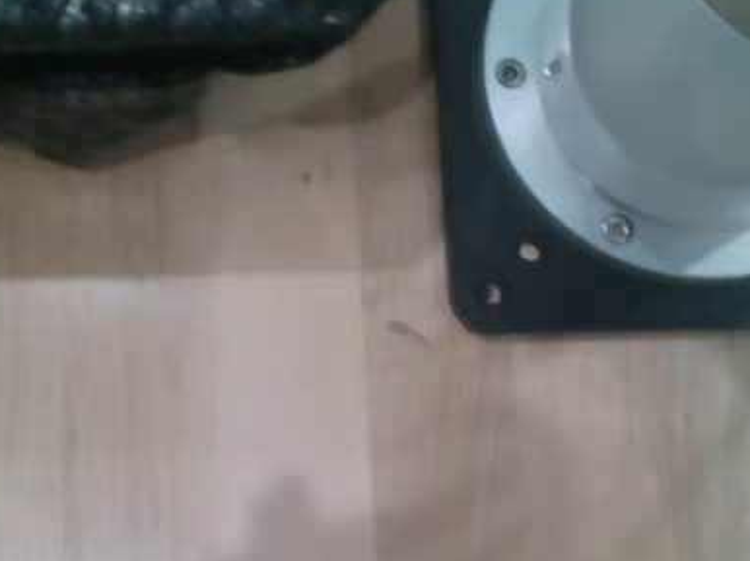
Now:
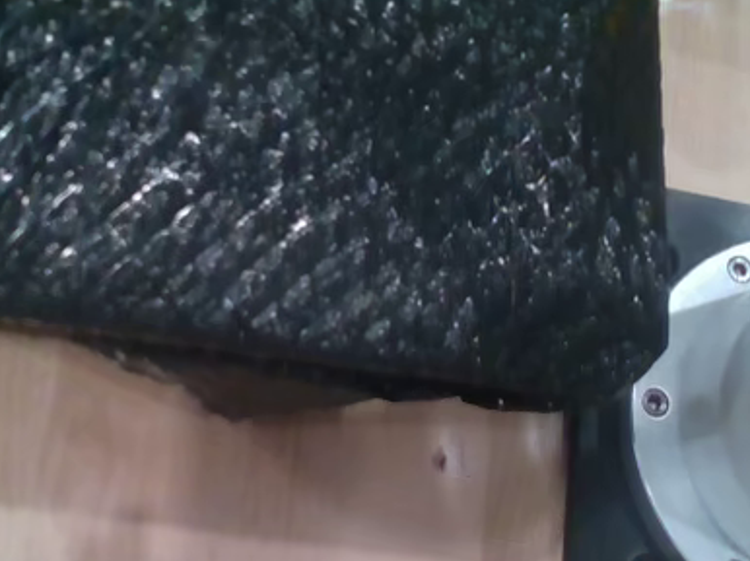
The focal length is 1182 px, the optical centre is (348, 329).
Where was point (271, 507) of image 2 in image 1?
[140, 247]
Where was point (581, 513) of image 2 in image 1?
[455, 200]
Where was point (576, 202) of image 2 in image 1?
out of view
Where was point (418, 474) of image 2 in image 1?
[285, 192]
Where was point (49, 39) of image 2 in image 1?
out of view
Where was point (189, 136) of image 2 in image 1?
out of view
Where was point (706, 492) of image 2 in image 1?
[573, 151]
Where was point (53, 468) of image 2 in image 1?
out of view
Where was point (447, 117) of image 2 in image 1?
out of view
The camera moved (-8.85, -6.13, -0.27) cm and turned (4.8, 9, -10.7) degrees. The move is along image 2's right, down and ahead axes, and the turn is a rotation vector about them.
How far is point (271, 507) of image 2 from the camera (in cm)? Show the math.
In image 1: (140, 247)
Lens distortion: small
Without the rotation = (140, 247) rotated by (-4.8, -9, 10.7) degrees = (-46, 288)
Disparity in x = -46 - 271 = -317 px
Pixels from centre = -46 - 348 = -394 px
Depth = (focal length × move right - pixels from centre × move ahead) / disparity = (1182 × (-8.85) - (-394) × (-0.27)) / (-317) = (-10460.7 - 106.38) / (-317) = -10567.08 / (-317) = 33.3 cm
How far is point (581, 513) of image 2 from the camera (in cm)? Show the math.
In image 1: (455, 200)
Lens distortion: small
Without the rotation = (455, 200) rotated by (-4.8, -9, 10.7) degrees = (283, 304)
Disparity in x = 283 - 581 = -298 px
Pixels from centre = 283 - 348 = -65 px
Depth = (focal length × move right - pixels from centre × move ahead) / disparity = (1182 × (-8.85) - (-65) × (-0.27)) / (-298) = (-10460.7 - 17.55) / (-298) = -10478.25 / (-298) = 35.2 cm
